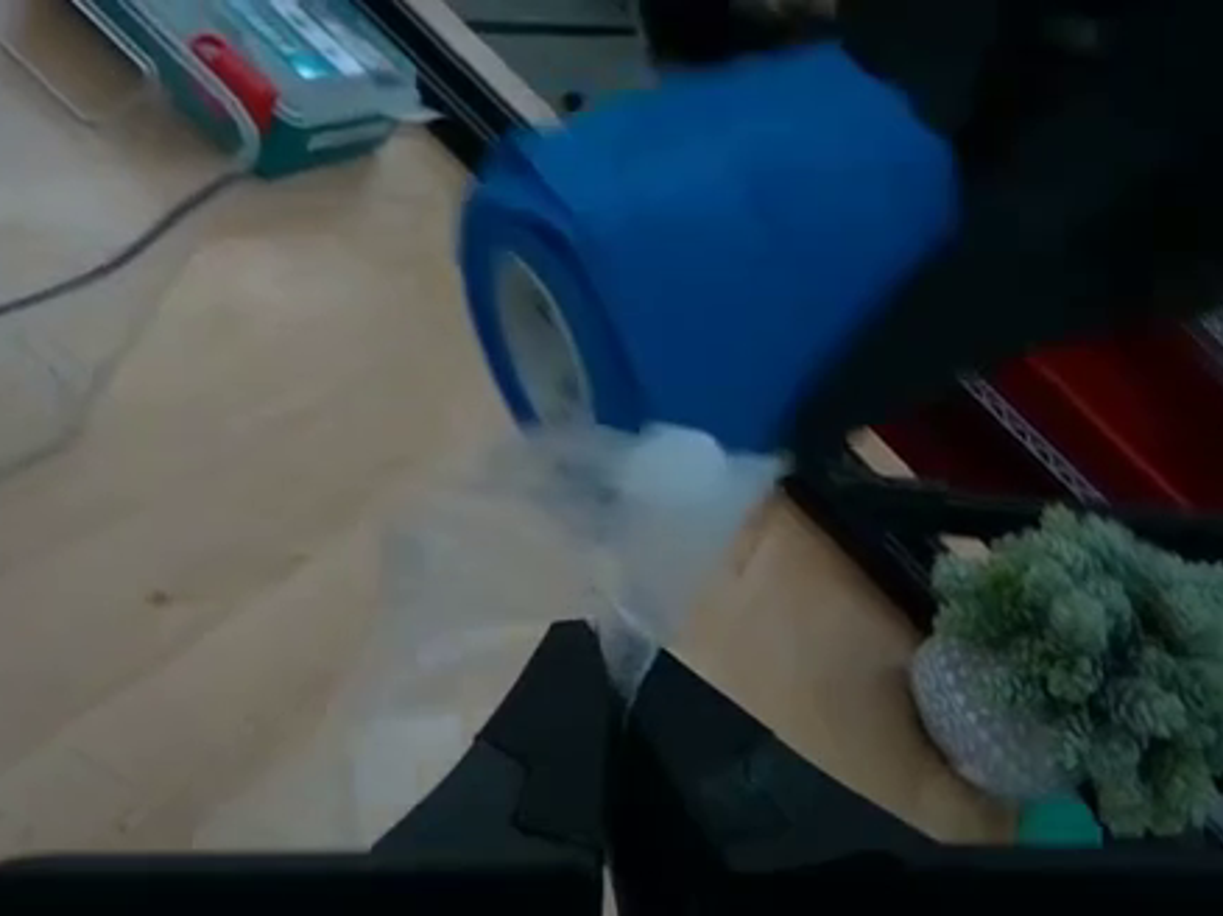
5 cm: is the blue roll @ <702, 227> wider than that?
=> Yes.
